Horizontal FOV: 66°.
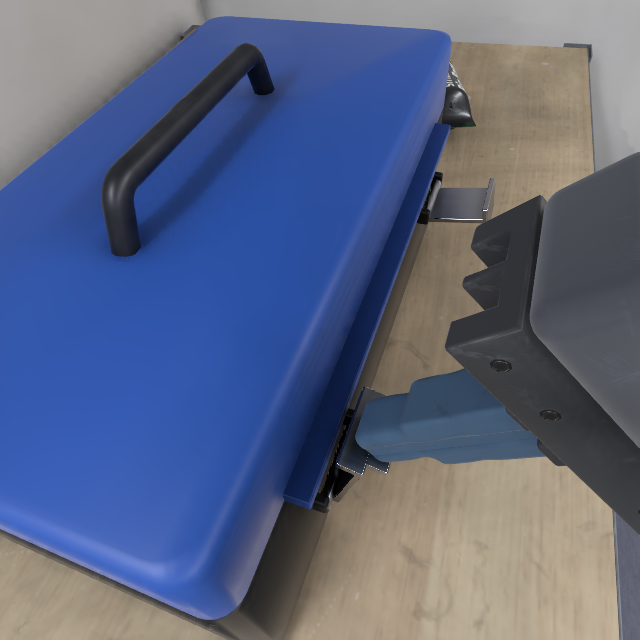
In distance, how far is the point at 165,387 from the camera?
0.180 metres

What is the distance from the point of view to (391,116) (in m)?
0.290

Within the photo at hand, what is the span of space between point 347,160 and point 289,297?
0.334 ft

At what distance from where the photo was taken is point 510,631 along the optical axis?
0.274 metres

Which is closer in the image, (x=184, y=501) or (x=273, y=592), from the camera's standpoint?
(x=184, y=501)

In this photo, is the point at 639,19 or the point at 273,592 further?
the point at 639,19

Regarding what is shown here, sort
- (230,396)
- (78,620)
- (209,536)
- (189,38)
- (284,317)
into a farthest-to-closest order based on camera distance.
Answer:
(189,38)
(78,620)
(284,317)
(230,396)
(209,536)

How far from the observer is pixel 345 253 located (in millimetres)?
220

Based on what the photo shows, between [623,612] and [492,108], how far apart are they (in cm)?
165.9

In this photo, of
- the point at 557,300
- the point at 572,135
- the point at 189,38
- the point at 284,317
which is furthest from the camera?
the point at 572,135

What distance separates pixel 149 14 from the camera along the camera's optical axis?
2.578ft

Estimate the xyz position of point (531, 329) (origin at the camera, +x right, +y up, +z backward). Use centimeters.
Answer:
(4.4, -0.2, -10.2)

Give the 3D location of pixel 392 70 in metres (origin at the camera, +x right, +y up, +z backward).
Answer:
(0.049, 0.168, -0.328)

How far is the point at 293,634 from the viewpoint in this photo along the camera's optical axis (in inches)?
11.05

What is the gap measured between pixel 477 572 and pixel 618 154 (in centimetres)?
87.6

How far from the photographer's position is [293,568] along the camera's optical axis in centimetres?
25.4

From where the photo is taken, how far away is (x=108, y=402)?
178 millimetres

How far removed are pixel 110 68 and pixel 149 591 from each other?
0.781 meters

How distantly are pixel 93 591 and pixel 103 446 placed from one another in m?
0.196

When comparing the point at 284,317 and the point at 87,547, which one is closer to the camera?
the point at 87,547

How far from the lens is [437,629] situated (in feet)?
0.910

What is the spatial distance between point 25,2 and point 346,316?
0.625 meters

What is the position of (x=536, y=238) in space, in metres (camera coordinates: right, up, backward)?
(0.052, 0.019, -0.116)
